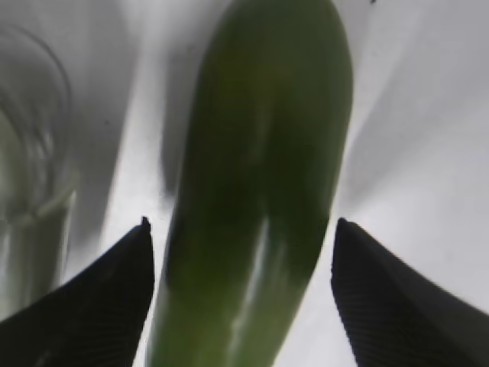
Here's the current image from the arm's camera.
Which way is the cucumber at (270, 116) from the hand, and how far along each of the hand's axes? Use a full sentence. Expressed in the hand's own frame, the displacement to the cucumber at (270, 116) is 0.006 meters to the right, 0.050 meters up and 0.022 meters back.
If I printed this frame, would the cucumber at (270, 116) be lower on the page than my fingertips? No.
